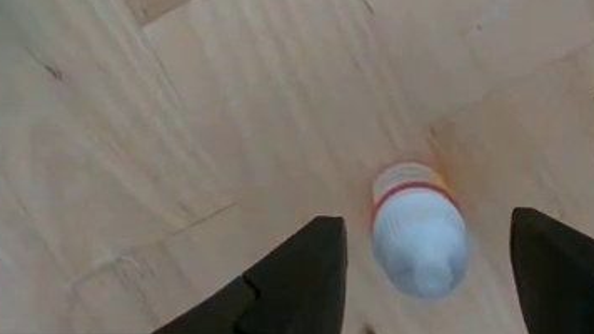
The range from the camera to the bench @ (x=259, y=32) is 124 millimeters.
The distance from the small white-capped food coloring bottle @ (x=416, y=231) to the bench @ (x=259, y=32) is 60 millimeters.
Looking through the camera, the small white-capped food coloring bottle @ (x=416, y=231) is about 92 millimeters away.
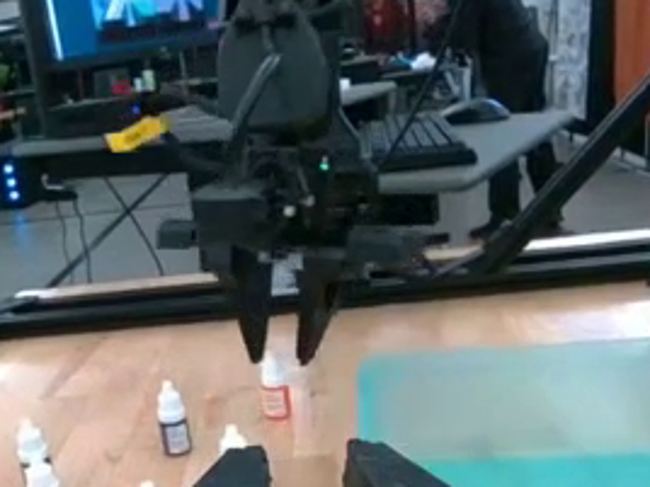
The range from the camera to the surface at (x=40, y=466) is 411 millimeters.
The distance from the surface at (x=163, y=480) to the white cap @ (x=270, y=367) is 130 millimeters.
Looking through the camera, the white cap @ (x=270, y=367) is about 568 millimeters away.
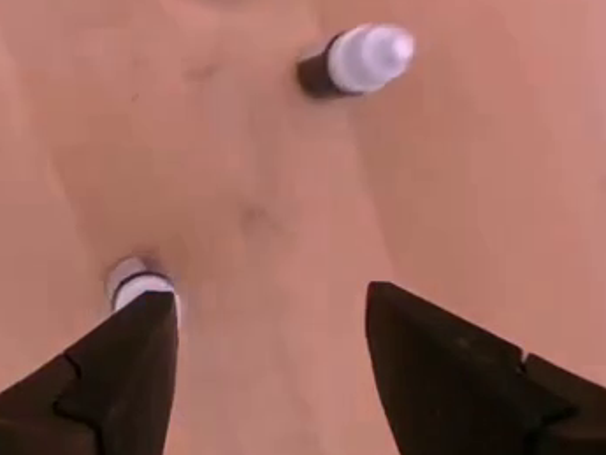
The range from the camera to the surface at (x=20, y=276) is 158 millimeters.
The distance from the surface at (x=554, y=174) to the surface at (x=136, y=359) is 195 millimeters.
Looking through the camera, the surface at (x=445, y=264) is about 213 millimeters away.
